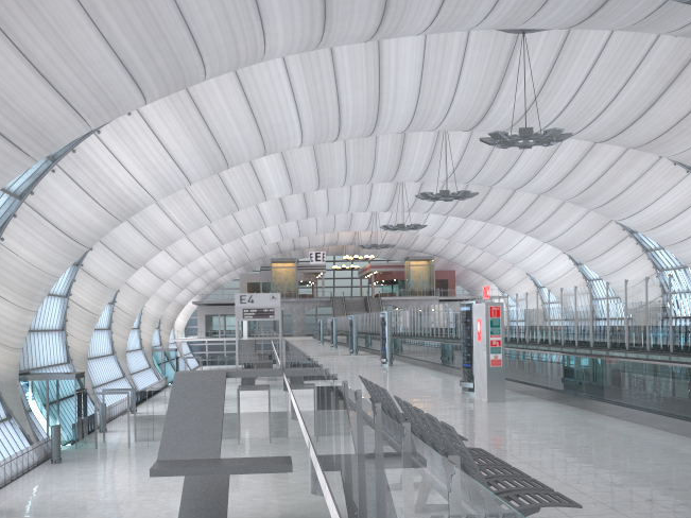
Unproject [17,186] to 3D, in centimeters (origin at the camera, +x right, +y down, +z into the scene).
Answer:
(-1410, -311, 4087)

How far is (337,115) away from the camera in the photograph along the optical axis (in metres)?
46.5

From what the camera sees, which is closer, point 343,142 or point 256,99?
point 256,99

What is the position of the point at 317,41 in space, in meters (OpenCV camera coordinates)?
(-0.93, -7.29, 32.20)

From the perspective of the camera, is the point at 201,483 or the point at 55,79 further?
the point at 201,483

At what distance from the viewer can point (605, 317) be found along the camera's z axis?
18.8m

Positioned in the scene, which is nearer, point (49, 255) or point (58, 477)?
point (58, 477)

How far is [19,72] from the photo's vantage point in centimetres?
2632

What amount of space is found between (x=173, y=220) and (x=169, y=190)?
1547cm

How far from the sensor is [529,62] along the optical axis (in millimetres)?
44149

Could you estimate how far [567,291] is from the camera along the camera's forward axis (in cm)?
2115

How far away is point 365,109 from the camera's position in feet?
153

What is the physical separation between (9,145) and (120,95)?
3.69 metres

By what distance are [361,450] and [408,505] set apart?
1.81 metres

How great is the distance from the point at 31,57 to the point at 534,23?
17.6m

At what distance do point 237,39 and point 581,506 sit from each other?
85.8ft

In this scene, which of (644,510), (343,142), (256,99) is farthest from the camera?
(343,142)

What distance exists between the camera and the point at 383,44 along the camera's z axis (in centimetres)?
4223

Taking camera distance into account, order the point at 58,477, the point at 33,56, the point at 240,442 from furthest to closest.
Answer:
the point at 240,442, the point at 58,477, the point at 33,56

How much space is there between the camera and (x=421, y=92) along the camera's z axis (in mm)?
45730

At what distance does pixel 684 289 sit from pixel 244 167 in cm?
4860

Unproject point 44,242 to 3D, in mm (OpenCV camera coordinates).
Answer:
(-14301, -762, 44929)

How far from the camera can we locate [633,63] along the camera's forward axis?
44.2 meters
